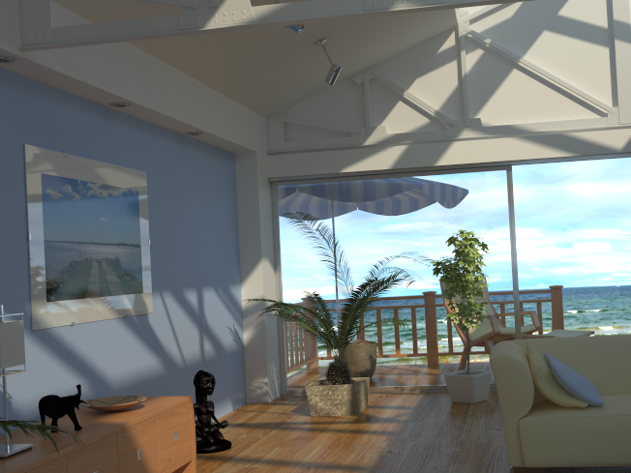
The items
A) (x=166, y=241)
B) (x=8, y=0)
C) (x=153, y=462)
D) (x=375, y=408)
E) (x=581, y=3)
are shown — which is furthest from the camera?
(x=581, y=3)

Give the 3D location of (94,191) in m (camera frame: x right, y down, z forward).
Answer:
(-1.28, -0.26, 5.10)

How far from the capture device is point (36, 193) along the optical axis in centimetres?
451

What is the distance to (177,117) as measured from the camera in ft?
19.3

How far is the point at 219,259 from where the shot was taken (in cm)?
710

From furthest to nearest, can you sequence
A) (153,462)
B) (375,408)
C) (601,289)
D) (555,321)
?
1. (601,289)
2. (555,321)
3. (375,408)
4. (153,462)

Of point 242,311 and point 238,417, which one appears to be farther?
point 242,311

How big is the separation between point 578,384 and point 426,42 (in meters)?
4.16

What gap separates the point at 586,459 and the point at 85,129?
131 inches

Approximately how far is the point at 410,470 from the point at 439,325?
9.80ft

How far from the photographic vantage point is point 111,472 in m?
3.99

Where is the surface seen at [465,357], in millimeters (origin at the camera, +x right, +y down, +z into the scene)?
(1337, 1075, 7541)

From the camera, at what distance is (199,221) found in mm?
6729

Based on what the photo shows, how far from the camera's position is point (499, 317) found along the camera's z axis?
7482 millimetres

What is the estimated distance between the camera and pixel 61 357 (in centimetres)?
466

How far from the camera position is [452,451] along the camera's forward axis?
16.8 ft

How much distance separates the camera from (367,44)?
7070 mm

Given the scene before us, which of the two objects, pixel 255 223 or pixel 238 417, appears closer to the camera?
pixel 238 417

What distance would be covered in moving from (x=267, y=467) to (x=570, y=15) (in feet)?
15.6

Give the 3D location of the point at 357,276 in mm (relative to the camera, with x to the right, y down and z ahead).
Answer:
(384, 361, 7791)

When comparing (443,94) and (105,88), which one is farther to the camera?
(443,94)

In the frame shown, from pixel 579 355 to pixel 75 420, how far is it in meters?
2.80

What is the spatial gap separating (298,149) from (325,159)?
29 centimetres
